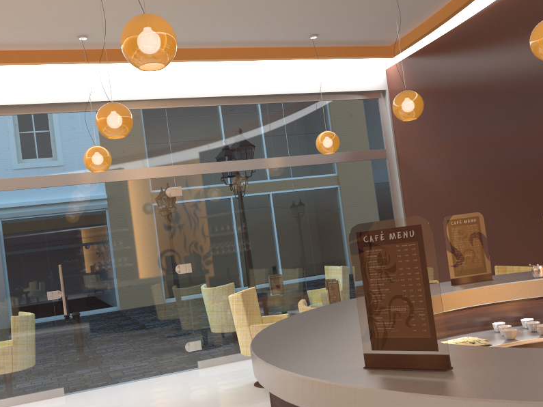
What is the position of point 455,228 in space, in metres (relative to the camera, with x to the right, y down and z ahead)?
(1.10, 0.15, 3.64)

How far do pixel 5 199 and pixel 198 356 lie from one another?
9.98 feet

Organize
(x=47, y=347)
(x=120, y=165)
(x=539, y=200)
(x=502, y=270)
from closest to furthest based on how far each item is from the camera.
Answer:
(x=502, y=270) < (x=539, y=200) < (x=47, y=347) < (x=120, y=165)

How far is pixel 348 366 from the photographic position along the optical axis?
1.78m

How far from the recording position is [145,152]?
7750 millimetres

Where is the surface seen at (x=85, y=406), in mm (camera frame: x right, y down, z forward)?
(-2003, 2182, 6415)

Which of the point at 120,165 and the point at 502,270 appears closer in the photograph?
the point at 502,270

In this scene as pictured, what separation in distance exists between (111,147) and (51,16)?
1.93m

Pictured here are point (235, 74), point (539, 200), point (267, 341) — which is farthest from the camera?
point (235, 74)

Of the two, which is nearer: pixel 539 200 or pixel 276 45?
pixel 539 200

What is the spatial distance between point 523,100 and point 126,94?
4651mm

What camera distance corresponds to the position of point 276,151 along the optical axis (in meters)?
8.38

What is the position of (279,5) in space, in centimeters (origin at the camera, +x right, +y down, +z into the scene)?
(8, -212, 658)

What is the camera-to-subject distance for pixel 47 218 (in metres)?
7.25

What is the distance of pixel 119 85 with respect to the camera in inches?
301

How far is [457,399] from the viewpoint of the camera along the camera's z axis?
4.37 feet

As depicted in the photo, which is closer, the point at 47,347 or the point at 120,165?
the point at 47,347

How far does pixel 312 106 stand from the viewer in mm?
8645

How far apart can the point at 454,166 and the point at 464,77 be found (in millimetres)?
1102

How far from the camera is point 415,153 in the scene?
8.50 meters

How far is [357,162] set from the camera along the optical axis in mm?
8799

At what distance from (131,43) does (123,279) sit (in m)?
4.83

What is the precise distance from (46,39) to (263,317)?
12.7 feet
